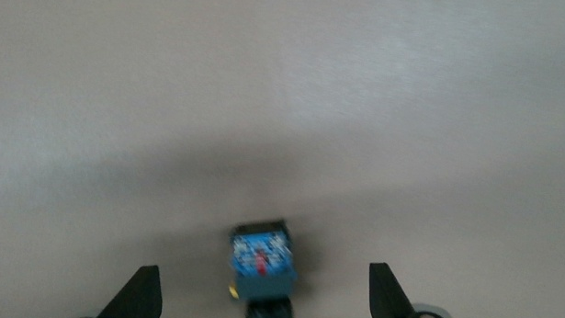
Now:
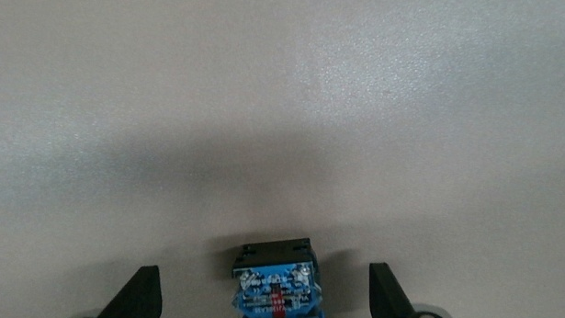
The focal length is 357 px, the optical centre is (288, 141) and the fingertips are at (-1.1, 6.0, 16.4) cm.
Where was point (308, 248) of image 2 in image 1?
[283, 225]
